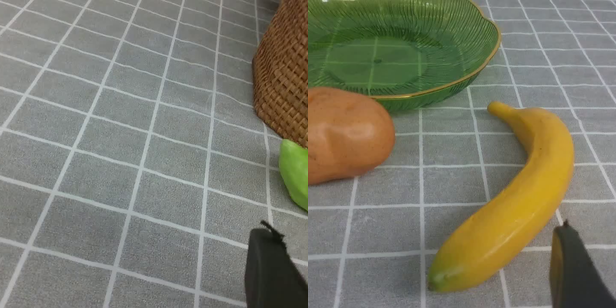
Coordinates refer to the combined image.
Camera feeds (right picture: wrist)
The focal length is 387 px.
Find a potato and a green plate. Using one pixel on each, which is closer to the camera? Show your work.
Potato: pixel (323, 134), depth ~ 24.6 cm
Green plate: pixel (368, 47), depth ~ 43.8 cm
Depths: 24.6 < 43.8
Closer to the camera: potato
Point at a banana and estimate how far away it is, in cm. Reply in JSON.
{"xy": [518, 201], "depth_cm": 22.8}
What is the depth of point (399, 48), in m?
0.442
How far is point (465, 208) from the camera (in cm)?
27.5
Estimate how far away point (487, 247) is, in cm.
20.7
